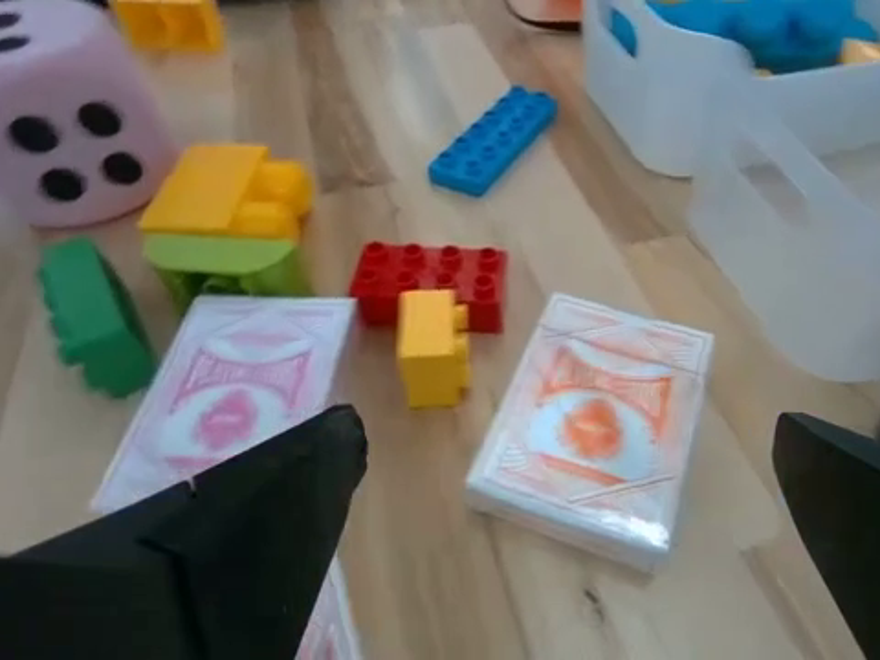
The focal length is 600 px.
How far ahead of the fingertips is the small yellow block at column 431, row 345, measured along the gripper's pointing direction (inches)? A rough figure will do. In the pointing direction, the distance still to close between the jaws and the small yellow block at column 431, row 345 is 4 inches.
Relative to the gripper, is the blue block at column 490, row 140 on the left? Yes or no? Yes.
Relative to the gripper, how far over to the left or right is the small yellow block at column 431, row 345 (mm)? Measured left/right from the fingertips, the small yellow block at column 431, row 345 sits 40 millimeters left.
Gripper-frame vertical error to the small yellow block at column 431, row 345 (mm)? The gripper's vertical error to the small yellow block at column 431, row 345, expressed in its own frame, is 22 millimeters down.
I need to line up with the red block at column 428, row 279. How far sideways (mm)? With respect to the gripper tips, the lateral displacement of the red block at column 428, row 279 is 47 millimeters left.
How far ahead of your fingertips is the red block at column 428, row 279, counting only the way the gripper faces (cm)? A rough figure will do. In the pointing direction, the distance still to close between the jaws and the red block at column 428, row 279 is 14 centimeters.
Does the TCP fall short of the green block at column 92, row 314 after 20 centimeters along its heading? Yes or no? No.
